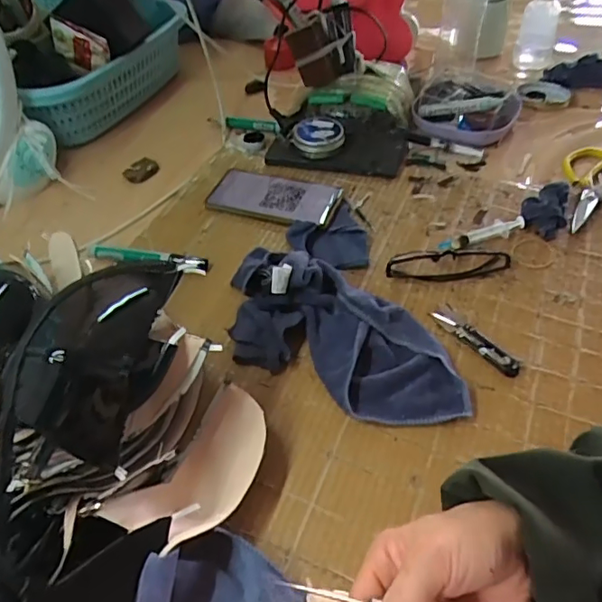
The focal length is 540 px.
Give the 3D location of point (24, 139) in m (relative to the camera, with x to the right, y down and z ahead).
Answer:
(-0.352, -0.206, 0.689)

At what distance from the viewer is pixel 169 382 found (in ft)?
1.346

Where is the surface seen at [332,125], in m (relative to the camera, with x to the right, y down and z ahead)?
(0.043, -0.238, 0.731)

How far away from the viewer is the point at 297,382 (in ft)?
1.665

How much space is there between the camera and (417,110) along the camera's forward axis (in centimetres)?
76.8

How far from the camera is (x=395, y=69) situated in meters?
0.812

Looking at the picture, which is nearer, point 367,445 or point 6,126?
point 367,445

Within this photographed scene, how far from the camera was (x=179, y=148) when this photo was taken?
2.727 feet

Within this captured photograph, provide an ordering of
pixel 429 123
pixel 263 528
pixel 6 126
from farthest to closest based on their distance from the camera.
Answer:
pixel 429 123 > pixel 6 126 > pixel 263 528

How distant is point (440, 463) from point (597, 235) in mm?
348

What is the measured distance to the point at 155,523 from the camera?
14.68 inches

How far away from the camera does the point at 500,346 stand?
0.522m

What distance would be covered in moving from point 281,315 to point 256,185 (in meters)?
0.220

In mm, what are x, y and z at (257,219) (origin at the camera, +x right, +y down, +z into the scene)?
(-53, -99, 661)

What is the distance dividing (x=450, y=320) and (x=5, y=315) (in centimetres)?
40.2

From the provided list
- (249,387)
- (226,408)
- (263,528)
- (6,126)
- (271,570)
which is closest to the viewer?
(271,570)

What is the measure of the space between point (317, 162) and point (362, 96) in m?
0.121

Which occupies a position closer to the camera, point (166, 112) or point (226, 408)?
point (226, 408)

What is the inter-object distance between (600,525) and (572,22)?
3.317ft

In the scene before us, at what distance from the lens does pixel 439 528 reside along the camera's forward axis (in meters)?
0.296

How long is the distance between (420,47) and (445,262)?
56.5cm

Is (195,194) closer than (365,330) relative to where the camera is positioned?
No

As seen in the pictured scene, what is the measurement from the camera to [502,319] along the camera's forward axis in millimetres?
546
